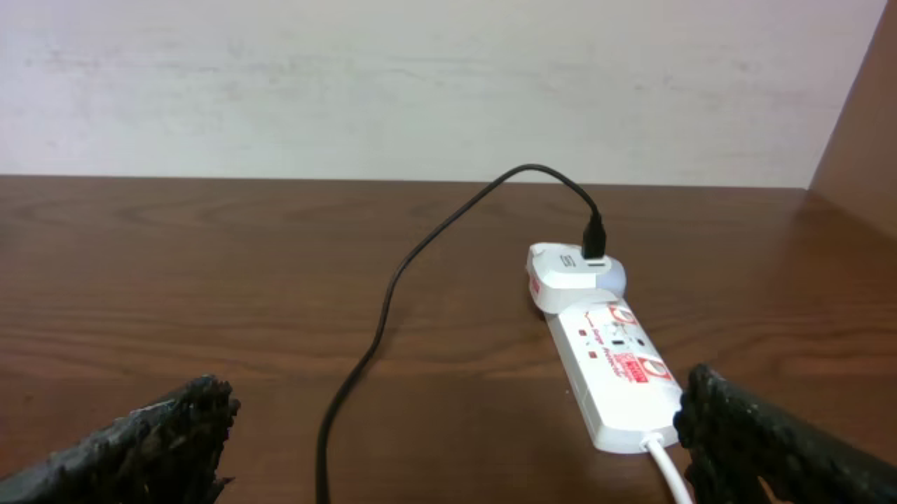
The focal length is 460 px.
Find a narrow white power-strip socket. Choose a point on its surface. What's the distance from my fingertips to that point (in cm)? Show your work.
Where the fingertips would meet: pixel (443, 416), depth ≈ 9.5 cm
Narrow white power-strip socket: pixel (627, 391), depth ≈ 27.9 cm
Ahead = object depth - fingertip depth = 27.9 - 9.5 = 18.4 cm
Right of the fingertips ≈ 11.3 cm
Down from the fingertips ≈ 5.2 cm
Straight-line distance = √(ahead² + right² + down²) = √(18.4² + 11.3² + 5.2²) = 22.2 cm
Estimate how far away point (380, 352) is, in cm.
33.5
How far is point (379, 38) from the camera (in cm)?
52.1
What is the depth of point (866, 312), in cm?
38.6
